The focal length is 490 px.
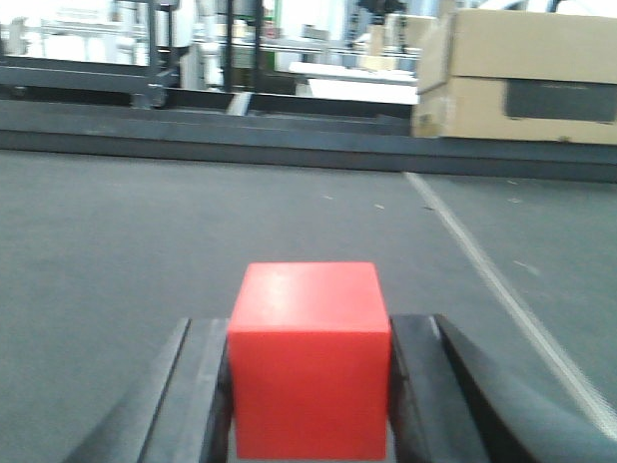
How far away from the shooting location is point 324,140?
3.378 ft

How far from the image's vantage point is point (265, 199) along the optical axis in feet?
2.855

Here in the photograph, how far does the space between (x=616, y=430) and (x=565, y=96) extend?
770 millimetres

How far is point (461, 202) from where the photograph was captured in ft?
2.991

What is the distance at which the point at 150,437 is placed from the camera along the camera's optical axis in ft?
0.265

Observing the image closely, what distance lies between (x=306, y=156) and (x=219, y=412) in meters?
0.977

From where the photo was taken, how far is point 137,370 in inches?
17.94

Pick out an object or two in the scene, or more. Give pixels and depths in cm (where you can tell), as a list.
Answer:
- cardboard box (524, 77): 97.9 cm
- magnetic block (309, 361): 10.4 cm
- grey mat (105, 251): 65.7 cm
- dark raised ledge (185, 122)

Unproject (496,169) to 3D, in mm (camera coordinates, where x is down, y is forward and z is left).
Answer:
(-133, 1057, -400)

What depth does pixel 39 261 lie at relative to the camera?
623mm

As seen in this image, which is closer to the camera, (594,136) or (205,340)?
(205,340)

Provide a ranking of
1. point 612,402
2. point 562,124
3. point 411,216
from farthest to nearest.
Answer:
point 562,124
point 411,216
point 612,402

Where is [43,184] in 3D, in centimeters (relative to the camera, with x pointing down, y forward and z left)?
(-8.3, 85.8, 46.0)

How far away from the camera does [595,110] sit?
3.324 feet

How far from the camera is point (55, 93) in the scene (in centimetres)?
178.3

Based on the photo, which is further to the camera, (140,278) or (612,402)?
(140,278)

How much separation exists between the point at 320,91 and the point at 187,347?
224.8cm

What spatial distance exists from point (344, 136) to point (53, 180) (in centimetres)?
56.0
